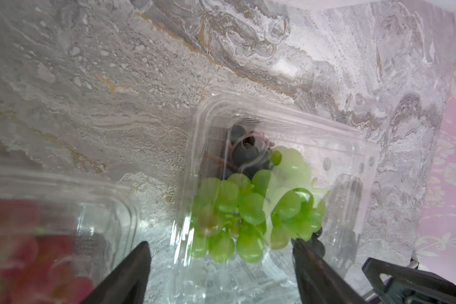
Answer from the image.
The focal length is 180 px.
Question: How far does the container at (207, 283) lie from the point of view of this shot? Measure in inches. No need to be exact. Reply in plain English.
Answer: Somewhere near 7 in.

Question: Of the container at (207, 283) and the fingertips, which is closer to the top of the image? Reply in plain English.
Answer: The fingertips are nearer the top of the image than the container at (207, 283).

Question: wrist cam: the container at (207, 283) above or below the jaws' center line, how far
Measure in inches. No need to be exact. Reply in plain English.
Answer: Looks like 5 in down.

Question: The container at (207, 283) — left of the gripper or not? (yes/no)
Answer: yes

